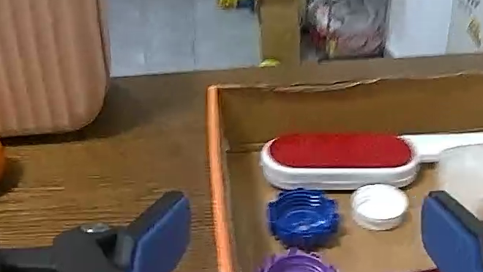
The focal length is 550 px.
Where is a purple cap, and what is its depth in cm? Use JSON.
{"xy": [296, 267], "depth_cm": 34.7}
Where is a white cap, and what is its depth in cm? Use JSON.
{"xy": [378, 206], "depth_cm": 41.2}
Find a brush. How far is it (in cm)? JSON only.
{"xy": [338, 160], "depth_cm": 44.4}
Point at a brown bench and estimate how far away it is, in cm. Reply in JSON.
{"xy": [77, 193], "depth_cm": 43.3}
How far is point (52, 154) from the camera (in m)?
0.48
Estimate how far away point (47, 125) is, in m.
0.48
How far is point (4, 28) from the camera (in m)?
0.43
